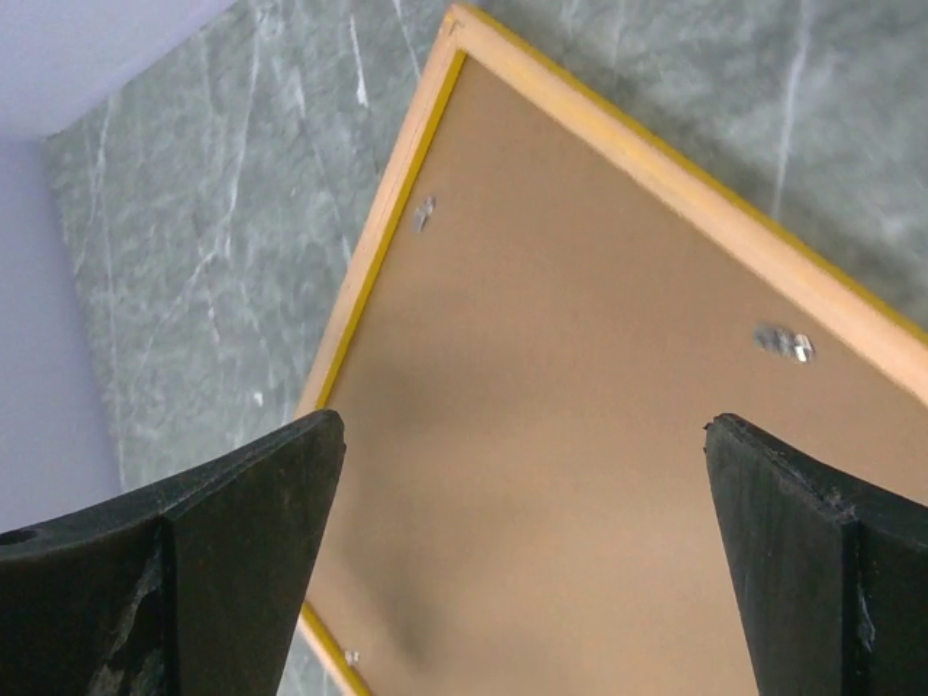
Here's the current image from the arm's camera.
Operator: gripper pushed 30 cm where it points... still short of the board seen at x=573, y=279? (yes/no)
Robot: No.
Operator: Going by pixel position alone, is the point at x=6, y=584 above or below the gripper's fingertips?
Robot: Below.
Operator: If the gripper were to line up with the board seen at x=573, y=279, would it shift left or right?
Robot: Right.
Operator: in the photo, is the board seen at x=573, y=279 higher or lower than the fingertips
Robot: Higher.
